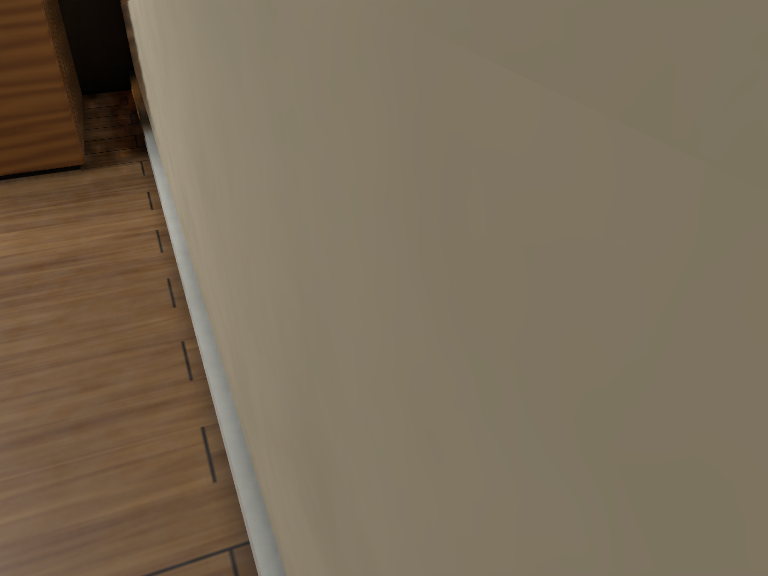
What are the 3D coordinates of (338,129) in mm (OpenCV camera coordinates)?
(-16, -57, 233)

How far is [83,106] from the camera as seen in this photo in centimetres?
281.5

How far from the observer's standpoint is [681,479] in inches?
4.01

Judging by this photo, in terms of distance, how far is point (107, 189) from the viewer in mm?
2096

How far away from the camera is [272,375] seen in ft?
1.82

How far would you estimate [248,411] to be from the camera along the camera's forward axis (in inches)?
34.58

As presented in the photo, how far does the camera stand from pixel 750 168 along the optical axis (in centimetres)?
7.9

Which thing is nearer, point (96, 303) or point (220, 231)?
point (220, 231)

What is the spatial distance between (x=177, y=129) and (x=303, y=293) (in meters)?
0.79

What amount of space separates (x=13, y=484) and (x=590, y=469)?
4.001 ft

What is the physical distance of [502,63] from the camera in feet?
0.41

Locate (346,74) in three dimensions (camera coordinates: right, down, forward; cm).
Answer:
(-1.2, -7.0, 21.2)

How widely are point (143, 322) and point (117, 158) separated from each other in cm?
107.1

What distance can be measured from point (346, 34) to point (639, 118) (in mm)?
132

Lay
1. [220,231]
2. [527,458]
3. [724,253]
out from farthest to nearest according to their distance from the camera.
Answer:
[220,231], [527,458], [724,253]

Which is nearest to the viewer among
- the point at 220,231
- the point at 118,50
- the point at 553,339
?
the point at 553,339

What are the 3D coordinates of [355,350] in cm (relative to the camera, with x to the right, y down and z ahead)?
(-1.2, 2.7, 27.5)

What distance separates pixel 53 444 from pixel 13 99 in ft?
4.44

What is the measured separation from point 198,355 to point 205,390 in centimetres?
11.8

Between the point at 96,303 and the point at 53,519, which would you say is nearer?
the point at 53,519

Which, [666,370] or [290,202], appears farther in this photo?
[290,202]

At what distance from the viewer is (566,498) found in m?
0.14

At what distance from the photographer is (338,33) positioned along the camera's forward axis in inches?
8.31
